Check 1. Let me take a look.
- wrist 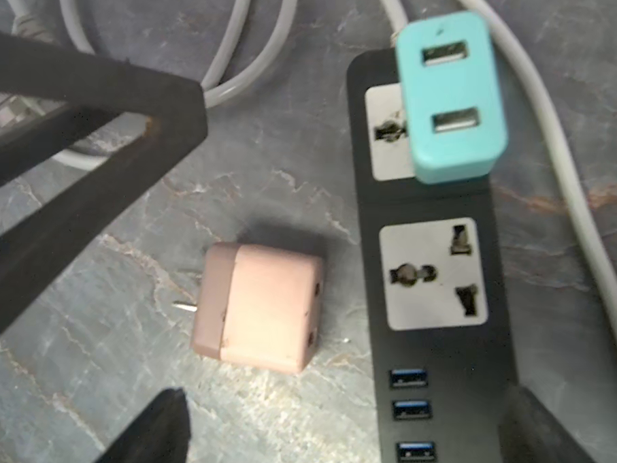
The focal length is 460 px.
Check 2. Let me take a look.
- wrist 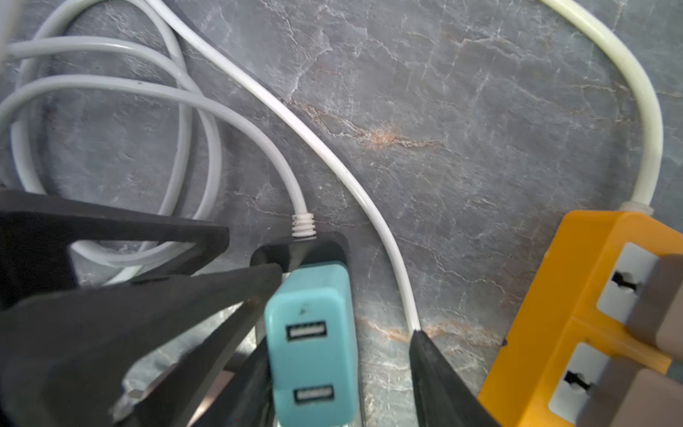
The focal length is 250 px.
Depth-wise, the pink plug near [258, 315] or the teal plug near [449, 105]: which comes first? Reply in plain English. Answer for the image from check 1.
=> The pink plug near [258, 315] and the teal plug near [449, 105] differ in depth, and the closer of them is the teal plug.
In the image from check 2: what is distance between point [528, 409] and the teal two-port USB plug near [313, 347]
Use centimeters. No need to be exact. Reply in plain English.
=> distance from point [528, 409] to the teal two-port USB plug near [313, 347] is roughly 12 centimetres
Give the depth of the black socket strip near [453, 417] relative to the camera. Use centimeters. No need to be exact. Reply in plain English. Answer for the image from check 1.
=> The camera is separated from the black socket strip near [453, 417] by 16 centimetres.
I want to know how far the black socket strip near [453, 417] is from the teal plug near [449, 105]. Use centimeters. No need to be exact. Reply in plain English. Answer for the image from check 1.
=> From the black socket strip near [453, 417] to the teal plug near [449, 105] it is 10 centimetres.
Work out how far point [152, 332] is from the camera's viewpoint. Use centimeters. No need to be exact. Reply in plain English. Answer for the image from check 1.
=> The distance from the camera to point [152, 332] is 23 centimetres.
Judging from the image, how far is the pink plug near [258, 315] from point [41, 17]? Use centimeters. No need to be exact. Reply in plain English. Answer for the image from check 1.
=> Going straight from the pink plug near [258, 315] to point [41, 17] covers 19 centimetres.
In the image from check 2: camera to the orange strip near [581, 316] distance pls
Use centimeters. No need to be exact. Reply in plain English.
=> Looking through the camera, the orange strip near [581, 316] is about 12 centimetres away.
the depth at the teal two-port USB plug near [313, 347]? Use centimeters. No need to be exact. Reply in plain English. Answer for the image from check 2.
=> Looking through the camera, the teal two-port USB plug near [313, 347] is about 8 centimetres away.
